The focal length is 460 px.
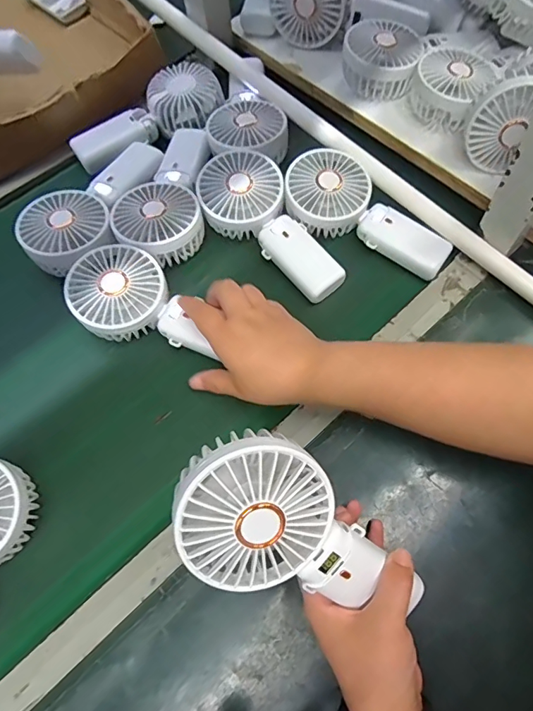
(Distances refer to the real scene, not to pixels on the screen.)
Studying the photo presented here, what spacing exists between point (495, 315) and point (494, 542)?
212 millimetres

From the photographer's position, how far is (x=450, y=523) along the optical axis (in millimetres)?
355

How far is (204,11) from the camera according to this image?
0.58 meters

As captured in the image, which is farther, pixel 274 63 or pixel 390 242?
pixel 274 63

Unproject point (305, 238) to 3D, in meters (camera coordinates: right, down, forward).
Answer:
(0.041, -0.114, 0.469)

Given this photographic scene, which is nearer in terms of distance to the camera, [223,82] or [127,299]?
[127,299]

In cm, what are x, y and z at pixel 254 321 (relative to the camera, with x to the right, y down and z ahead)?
(-0.9, -2.6, 39.0)

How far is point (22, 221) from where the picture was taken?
0.48 m

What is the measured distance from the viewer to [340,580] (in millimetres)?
270

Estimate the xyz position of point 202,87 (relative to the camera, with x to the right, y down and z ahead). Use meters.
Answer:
(-0.070, -0.302, 0.562)

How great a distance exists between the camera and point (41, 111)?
1.751 ft

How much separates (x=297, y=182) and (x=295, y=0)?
233 mm

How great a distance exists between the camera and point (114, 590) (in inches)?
13.91

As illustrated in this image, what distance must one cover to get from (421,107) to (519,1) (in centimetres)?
11.9

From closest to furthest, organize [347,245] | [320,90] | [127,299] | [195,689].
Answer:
1. [195,689]
2. [127,299]
3. [347,245]
4. [320,90]

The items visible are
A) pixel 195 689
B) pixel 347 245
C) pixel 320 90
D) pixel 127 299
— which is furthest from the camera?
pixel 320 90

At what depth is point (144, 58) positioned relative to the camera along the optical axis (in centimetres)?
57.6

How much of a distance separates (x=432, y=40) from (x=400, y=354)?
0.42m

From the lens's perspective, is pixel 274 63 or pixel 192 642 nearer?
pixel 192 642

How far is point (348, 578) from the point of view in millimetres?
271

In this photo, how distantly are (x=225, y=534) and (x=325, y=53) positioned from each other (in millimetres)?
578

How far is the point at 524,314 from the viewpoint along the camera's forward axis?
1.430ft

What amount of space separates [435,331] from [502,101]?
218 mm
